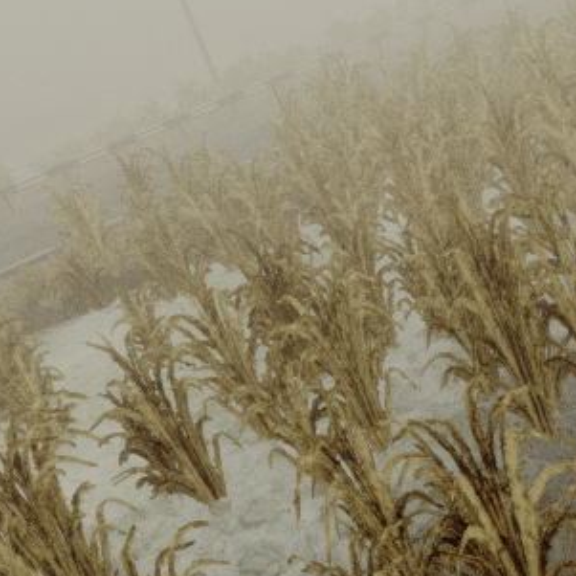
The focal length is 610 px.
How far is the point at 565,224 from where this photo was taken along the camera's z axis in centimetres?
421

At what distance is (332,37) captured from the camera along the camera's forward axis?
22168 millimetres

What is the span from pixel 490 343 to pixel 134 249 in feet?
21.1

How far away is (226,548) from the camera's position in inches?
202

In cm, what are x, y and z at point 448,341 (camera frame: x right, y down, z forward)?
(159, 49, 606)

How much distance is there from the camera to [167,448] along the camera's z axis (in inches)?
201

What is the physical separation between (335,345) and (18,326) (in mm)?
4804

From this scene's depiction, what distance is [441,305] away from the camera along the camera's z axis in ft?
15.3

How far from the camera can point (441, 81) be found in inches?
375

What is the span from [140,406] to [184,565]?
1.29m

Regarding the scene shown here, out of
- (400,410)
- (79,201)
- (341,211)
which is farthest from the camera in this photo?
(79,201)

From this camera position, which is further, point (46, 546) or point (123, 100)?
point (123, 100)

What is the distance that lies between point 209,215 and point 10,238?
28.4 ft

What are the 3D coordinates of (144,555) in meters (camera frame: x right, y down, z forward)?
(-1.14, 2.12, 5.50)

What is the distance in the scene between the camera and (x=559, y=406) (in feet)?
15.5

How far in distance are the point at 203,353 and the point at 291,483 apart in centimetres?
129

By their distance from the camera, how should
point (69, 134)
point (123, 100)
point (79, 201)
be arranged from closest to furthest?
point (79, 201) → point (69, 134) → point (123, 100)

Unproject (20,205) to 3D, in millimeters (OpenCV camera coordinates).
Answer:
(-9224, -3018, 21772)

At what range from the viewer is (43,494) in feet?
14.2

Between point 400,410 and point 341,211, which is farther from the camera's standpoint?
point 341,211

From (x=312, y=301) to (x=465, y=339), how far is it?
1.28 m

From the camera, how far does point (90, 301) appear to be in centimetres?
998
